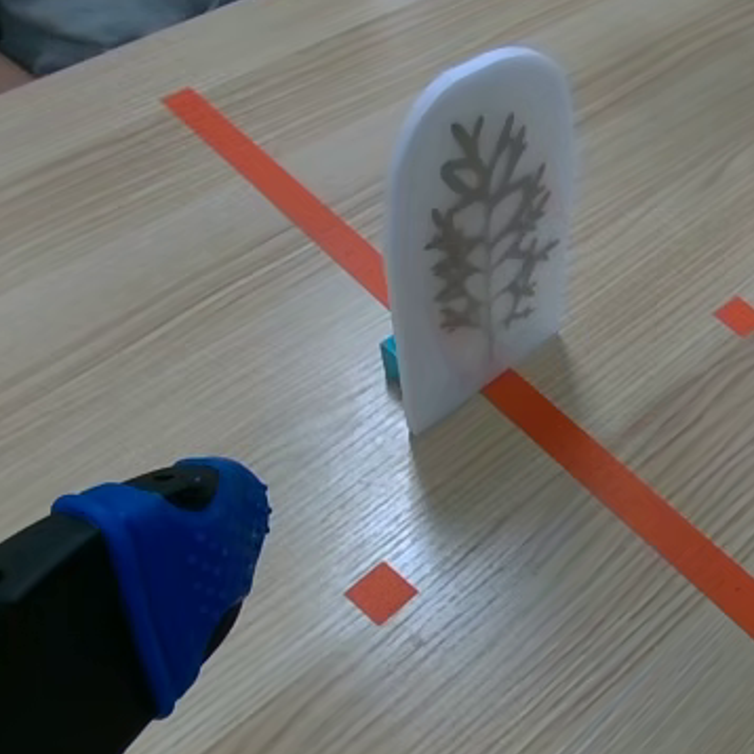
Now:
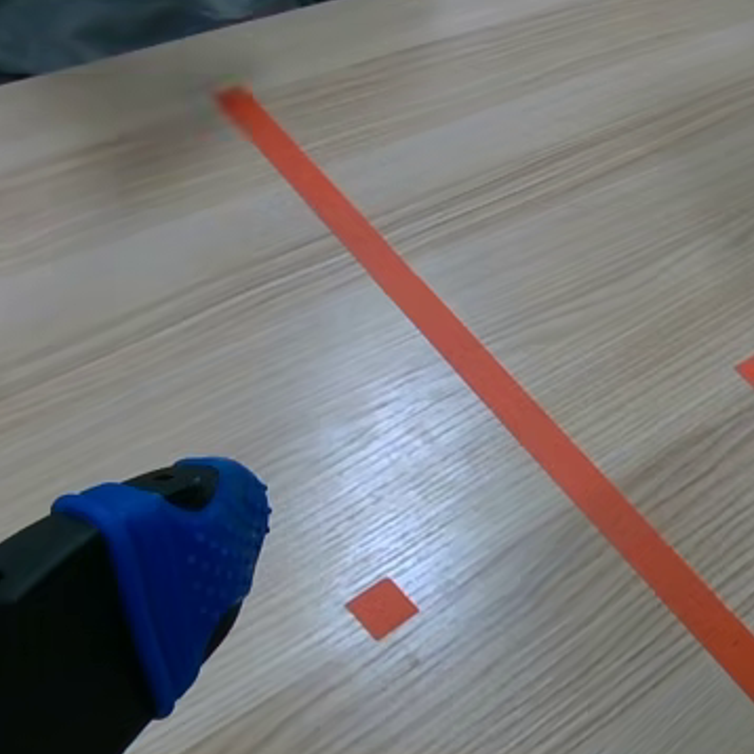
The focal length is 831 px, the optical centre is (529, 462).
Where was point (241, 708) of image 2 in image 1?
[251, 707]
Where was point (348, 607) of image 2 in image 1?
[347, 595]
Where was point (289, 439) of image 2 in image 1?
[273, 435]
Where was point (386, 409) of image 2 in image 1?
[366, 395]
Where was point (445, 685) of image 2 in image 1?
[451, 662]
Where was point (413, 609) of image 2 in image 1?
[412, 591]
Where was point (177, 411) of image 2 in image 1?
[158, 421]
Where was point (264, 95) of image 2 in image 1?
[212, 94]
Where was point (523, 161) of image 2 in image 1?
hidden
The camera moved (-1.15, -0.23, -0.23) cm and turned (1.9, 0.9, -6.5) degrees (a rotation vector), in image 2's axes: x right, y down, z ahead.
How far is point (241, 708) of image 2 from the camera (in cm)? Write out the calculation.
Match in image 1: (251, 707)
Lens distortion: small
Without the rotation = (251, 707) rotated by (-1.9, -0.9, 6.5) degrees = (206, 704)
Parallax in x = 206 − 241 = -35 px
Pixels from centre = 206 − 529 = -323 px
Depth = (focal length × move right − pixels from centre × move ahead) ÷ parallax = (831 × (-1.15) − (-323) × (-0.23)) ÷ (-35) = (-955.65 − 74.29) ÷ (-35) = -1029.94 ÷ (-35) = 29.4 cm
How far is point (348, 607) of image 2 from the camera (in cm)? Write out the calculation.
Match in image 1: (347, 595)
Lens distortion: small
Without the rotation = (347, 595) rotated by (-1.9, -0.9, 6.5) degrees = (317, 601)
Parallax in x = 317 − 348 = -31 px
Pixels from centre = 317 − 529 = -212 px
Depth = (focal length × move right − pixels from centre × move ahead) ÷ parallax = (831 × (-1.15) − (-212) × (-0.23)) ÷ (-31) = (-955.65 − 48.76) ÷ (-31) = -1004.41 ÷ (-31) = 32.4 cm
